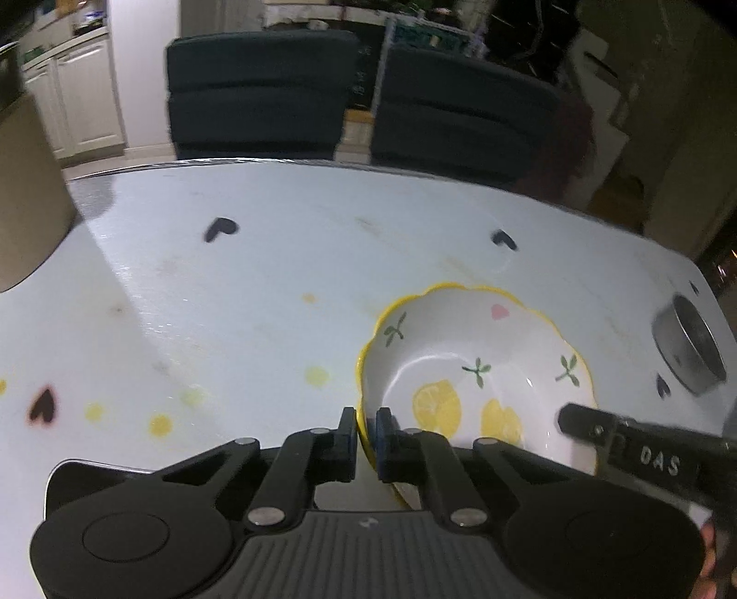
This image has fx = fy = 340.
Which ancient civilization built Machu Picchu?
The Inca civilization built Machu Picchu in the 15th century.
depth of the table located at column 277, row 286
~0.24m
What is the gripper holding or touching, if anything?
It is gripping the yellow rim of a white bowl decorated with lemons.
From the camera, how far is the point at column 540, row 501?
~0.06m
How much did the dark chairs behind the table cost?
The photo can't show that.
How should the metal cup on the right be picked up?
Grasp it gently by its sides.
